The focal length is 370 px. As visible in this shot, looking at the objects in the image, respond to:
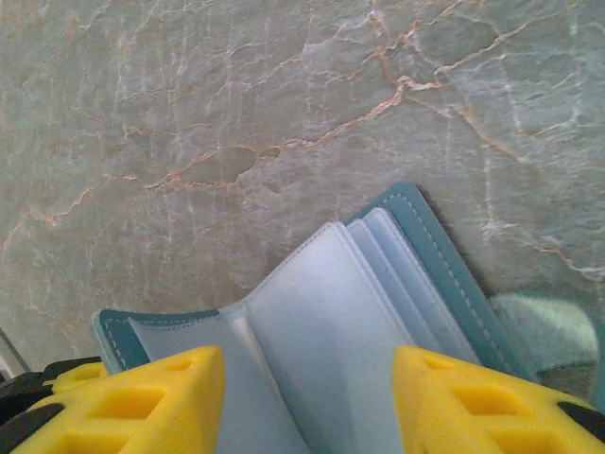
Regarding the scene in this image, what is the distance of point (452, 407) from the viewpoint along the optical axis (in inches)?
2.45

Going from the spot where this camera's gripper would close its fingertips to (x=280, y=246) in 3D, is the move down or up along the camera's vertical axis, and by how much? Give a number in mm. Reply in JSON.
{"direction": "up", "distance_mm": 26}

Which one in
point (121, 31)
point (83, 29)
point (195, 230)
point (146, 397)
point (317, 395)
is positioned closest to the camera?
point (146, 397)

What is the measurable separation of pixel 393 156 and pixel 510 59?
4.2 cm

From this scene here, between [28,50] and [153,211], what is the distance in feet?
0.794

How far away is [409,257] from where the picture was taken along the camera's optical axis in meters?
0.112

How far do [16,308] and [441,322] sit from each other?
364mm

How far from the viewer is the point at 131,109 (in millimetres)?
217

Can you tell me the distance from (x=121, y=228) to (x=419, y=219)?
0.592 feet

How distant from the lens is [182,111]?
0.618 ft

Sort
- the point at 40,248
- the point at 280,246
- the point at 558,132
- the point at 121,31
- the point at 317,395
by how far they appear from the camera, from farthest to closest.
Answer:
1. the point at 40,248
2. the point at 121,31
3. the point at 280,246
4. the point at 317,395
5. the point at 558,132

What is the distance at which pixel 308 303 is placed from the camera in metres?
0.128

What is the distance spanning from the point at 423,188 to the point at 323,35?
7.2cm

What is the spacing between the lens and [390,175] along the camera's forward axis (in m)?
0.122

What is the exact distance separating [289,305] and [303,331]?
0.011 meters

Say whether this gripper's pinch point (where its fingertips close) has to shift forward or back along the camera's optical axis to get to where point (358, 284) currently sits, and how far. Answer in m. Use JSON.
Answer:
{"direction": "forward", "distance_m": 0.025}

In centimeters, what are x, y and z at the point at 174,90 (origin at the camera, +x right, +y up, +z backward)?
(-6.9, 7.0, -19.3)

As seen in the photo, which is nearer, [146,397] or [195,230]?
[146,397]

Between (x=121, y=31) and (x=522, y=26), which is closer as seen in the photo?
(x=522, y=26)

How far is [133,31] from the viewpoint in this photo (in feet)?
0.716

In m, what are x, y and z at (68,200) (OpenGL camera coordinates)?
(-0.171, 0.017, -0.263)

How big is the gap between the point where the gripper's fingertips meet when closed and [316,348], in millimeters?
34

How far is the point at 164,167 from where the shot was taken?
0.645 feet

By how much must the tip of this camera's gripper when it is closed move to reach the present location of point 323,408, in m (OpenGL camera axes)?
(0.006, -0.028, -0.032)

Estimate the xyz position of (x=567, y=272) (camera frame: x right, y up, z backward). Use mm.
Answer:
(67, -13, -94)

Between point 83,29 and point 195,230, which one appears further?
point 83,29

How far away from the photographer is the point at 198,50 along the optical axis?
0.182m
